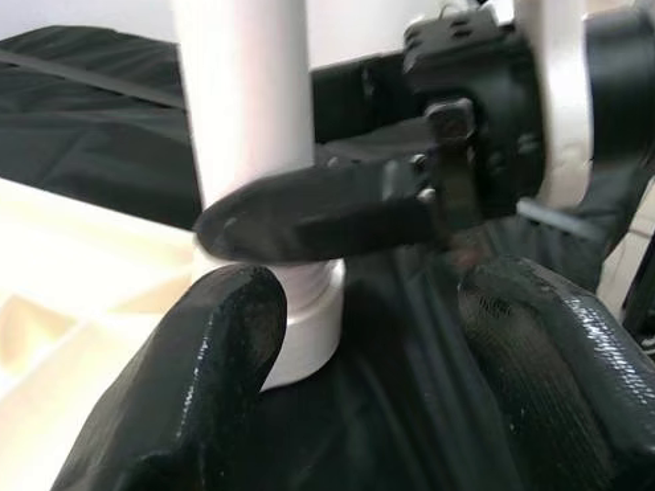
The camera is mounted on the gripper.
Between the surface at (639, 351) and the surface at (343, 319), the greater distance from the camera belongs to the surface at (343, 319).
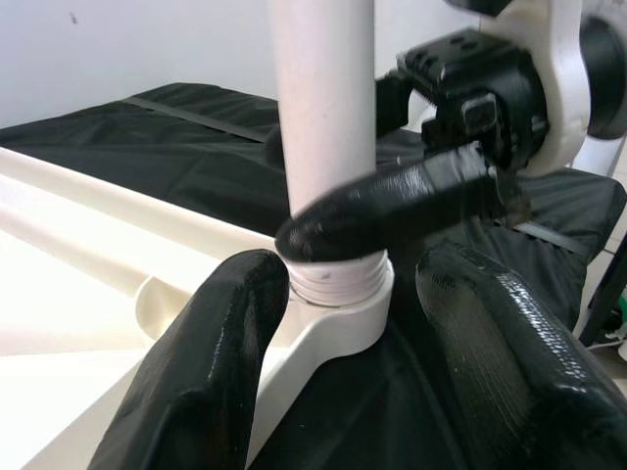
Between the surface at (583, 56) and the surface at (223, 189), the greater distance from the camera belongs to the surface at (223, 189).
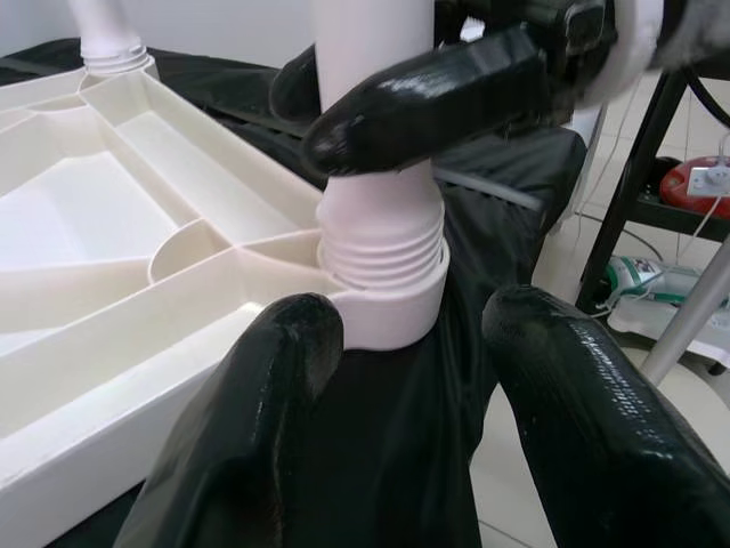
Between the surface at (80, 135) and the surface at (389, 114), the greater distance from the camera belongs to the surface at (80, 135).
